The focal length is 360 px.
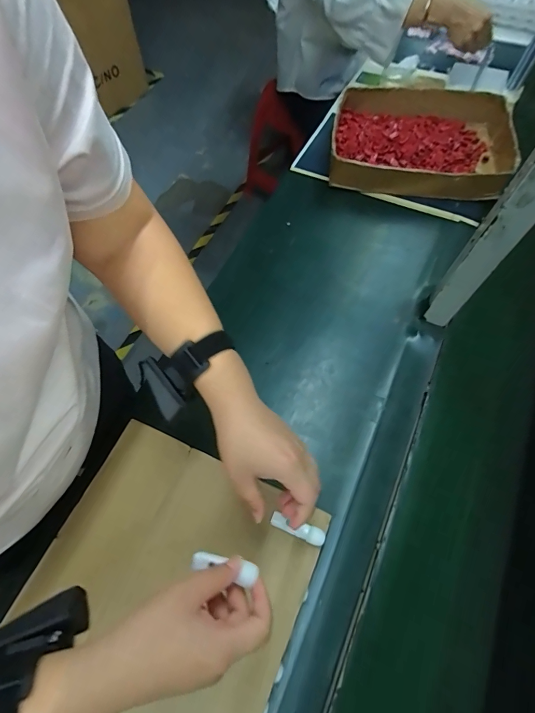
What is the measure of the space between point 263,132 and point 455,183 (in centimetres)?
128.1

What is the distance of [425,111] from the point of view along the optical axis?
31.42 inches

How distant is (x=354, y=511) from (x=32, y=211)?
0.486 metres

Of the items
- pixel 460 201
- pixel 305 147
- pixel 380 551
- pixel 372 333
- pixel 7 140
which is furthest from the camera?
pixel 305 147

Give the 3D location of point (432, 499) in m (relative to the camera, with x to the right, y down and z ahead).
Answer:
(0.244, 0.212, 0.539)

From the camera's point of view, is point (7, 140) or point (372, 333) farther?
point (372, 333)

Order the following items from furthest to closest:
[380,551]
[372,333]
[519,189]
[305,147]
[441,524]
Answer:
[305,147], [372,333], [441,524], [380,551], [519,189]

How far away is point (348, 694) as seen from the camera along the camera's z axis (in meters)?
0.457

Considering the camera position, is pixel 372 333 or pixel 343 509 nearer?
pixel 343 509

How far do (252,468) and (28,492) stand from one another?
0.692 feet

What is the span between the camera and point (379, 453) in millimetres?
510

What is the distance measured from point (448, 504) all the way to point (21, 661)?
1.696 ft

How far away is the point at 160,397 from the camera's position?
1.223 feet

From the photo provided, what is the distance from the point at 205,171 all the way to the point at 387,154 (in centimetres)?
150.9

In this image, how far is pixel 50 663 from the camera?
0.237 metres

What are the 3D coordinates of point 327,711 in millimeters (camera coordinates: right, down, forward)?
(69, 407, 417)

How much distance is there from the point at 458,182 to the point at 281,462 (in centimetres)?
65.3

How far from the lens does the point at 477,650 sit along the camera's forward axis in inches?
18.39

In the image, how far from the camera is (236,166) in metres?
1.855

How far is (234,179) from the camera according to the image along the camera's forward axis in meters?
1.863

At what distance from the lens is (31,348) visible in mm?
235

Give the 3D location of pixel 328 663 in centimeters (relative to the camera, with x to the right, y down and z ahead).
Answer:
(7.5, 37.3, 44.2)
